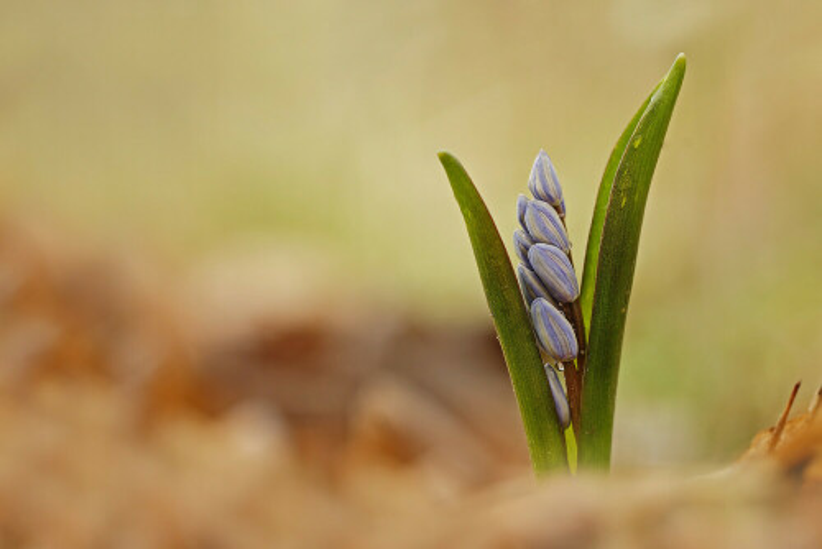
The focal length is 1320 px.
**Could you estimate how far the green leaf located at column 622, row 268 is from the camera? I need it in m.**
0.172

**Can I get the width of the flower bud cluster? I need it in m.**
0.007

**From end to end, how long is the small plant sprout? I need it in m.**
0.057

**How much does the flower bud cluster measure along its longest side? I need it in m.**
0.035

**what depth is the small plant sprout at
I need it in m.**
0.173

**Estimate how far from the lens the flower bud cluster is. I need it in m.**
0.168

